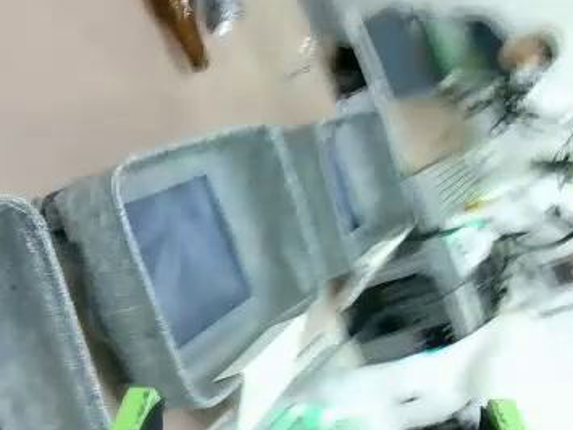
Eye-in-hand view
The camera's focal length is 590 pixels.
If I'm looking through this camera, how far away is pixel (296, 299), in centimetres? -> approx. 69.7 cm
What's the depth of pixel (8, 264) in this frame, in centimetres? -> approx. 39.0 cm
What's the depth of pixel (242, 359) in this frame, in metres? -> approx. 0.559 m
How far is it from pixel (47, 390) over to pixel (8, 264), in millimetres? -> approx. 98 mm
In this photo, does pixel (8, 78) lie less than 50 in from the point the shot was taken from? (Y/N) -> Y
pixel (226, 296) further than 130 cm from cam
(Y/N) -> N
